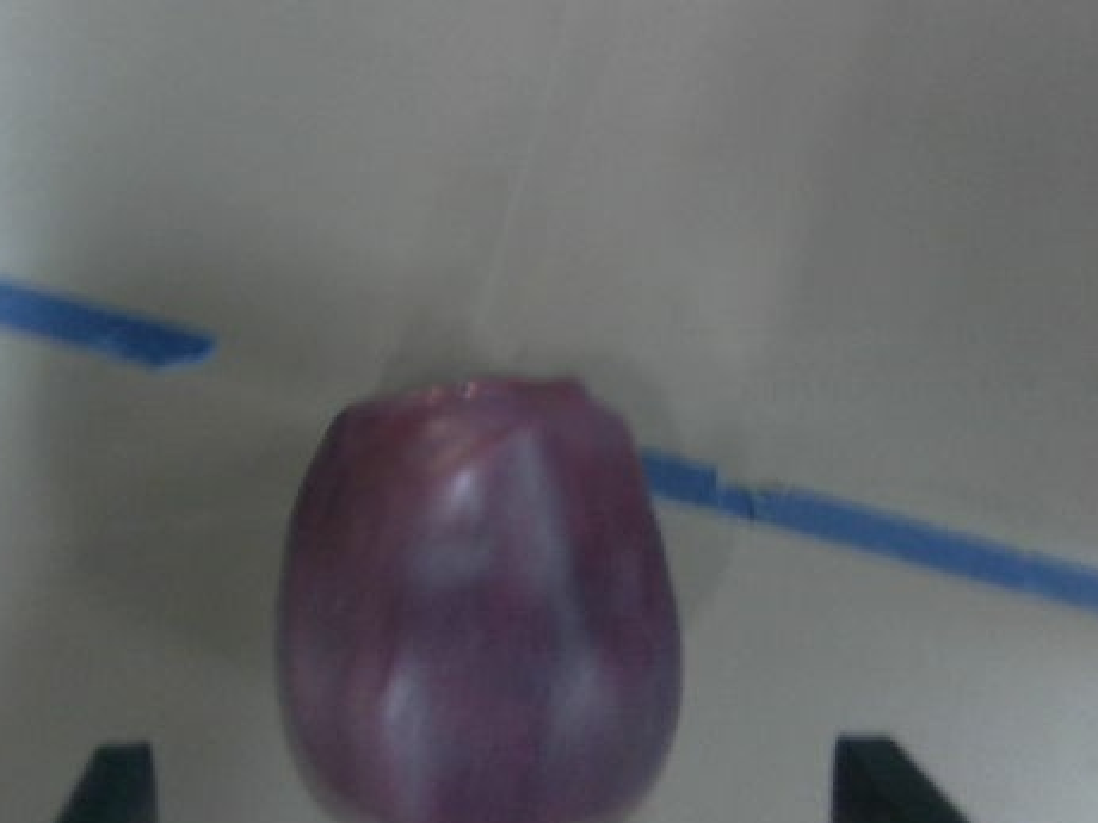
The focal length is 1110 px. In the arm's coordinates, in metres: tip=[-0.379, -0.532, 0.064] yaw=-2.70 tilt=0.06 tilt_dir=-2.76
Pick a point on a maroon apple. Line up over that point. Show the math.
Maroon apple: pixel (480, 630)
Spot straight below the gripper: (476, 729)
Gap right in the picture: about 0.001 m
Gap up in the picture: about 0.015 m
Picture right, in the arm's axes = (cos(yaw), sin(yaw)) = (cos(-2.70), sin(-2.70)) = (-0.904, -0.427)
Picture up, in the arm's axes = (-sin(yaw), cos(yaw)) = (0.427, -0.904)
Move = gap right * picture right + gap up * picture up = 0.001 * (-0.904, -0.427) + 0.015 * (0.427, -0.904) = (0.006, -0.014) m
Target = tip + move = (-0.379, -0.532) + (0.006, -0.014) = (-0.373, -0.546) m
Length of the move = sqrt(0.006^2 + (-0.014)^2) = 0.015 m
Already lined up (within 0.02 m)? 0.015 < 0.02, so yes
